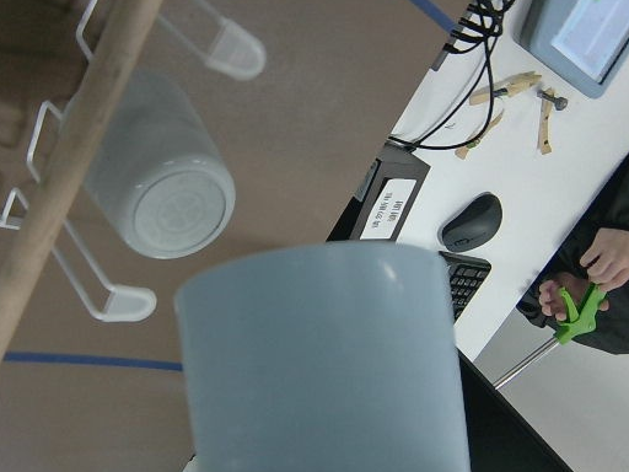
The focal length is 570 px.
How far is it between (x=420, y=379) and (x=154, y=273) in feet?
1.274

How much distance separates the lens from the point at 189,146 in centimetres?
24.8

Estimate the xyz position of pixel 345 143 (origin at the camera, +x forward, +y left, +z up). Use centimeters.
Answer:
(51.0, -2.8, 8.3)

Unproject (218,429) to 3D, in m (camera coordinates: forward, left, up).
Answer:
(0.123, 0.021, -0.042)

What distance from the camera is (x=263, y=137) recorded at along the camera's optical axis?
0.457 m

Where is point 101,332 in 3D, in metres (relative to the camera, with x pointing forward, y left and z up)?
(0.477, 0.181, -0.082)

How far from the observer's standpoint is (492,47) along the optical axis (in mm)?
652

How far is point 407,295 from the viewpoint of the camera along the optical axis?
0.120 m

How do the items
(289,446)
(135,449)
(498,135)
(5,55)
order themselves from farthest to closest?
1. (498,135)
2. (135,449)
3. (5,55)
4. (289,446)

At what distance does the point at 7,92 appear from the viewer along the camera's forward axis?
1.090 ft

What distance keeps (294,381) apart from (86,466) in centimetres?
54.2

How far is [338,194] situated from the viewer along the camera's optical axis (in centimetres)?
54.1

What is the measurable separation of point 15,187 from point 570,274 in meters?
1.025

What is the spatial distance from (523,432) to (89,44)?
0.453 metres

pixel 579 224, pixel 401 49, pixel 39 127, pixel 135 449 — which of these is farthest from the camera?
pixel 579 224

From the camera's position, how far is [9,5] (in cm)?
30.7

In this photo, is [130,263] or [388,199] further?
[388,199]

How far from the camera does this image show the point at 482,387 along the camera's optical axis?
53.2 centimetres

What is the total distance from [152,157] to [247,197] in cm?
24.4

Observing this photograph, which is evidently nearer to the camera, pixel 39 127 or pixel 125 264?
pixel 39 127

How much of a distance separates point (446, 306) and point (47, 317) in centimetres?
38.8

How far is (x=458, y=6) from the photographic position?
493mm

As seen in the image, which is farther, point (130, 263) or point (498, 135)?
point (498, 135)
